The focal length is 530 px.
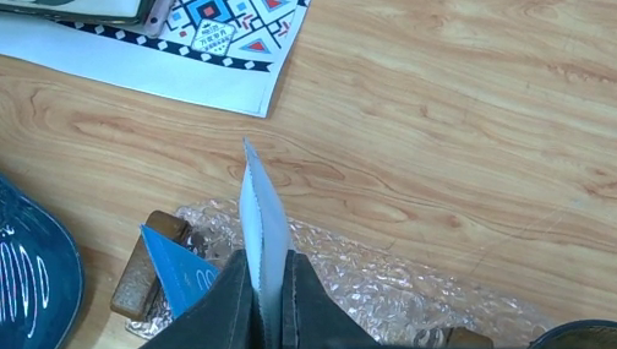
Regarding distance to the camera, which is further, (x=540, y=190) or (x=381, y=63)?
(x=381, y=63)

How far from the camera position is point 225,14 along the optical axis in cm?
41.6

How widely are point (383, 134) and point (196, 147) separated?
13.6cm

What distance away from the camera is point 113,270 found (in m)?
0.352

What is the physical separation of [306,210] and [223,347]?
11.19 inches

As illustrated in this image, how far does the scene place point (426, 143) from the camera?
38.2 centimetres

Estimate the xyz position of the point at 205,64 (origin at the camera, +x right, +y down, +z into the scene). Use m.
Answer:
(-0.080, -0.084, 0.401)

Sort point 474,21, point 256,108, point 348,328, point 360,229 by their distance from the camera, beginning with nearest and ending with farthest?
1. point 348,328
2. point 360,229
3. point 256,108
4. point 474,21

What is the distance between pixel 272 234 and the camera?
0.117m

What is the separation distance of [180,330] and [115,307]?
19.8 cm

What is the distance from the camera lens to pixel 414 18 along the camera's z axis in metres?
0.415

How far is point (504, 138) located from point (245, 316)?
32.5cm

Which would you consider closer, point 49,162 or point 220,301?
point 220,301

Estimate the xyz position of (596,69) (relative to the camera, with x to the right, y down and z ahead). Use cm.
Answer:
(20.7, -7.5, 40.1)

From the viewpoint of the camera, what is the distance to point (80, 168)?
0.376 m

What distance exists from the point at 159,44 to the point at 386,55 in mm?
174

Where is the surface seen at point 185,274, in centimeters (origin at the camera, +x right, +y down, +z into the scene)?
(-4.8, 3.9, 20.0)

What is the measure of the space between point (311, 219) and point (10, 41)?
28.2 cm

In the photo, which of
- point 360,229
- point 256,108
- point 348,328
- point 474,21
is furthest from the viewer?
point 474,21

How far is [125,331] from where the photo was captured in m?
0.338

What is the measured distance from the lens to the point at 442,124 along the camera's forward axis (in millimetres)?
387

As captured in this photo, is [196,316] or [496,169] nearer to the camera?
[196,316]

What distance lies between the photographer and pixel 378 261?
35.4 cm
